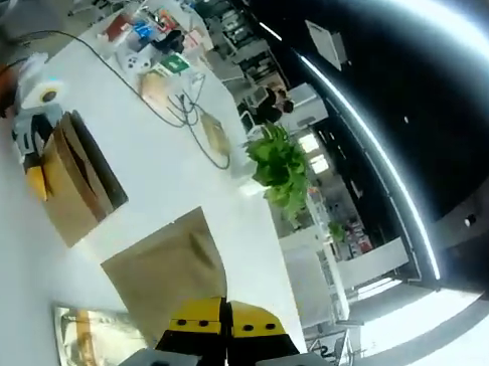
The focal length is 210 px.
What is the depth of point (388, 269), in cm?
406.5
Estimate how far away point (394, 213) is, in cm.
431.2
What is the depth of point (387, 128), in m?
3.009
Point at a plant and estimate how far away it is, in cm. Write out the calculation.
Position in the image: (280, 158)
Edges: (264, 184), (301, 152)
Apparent size = sqrt((301 - 264)**2 + (184 - 152)**2) = 49 px
True size ~ 19.7 cm
Depth = focal length * true size / apparent size = 210 * 19.7 / 49 = 84.4 cm
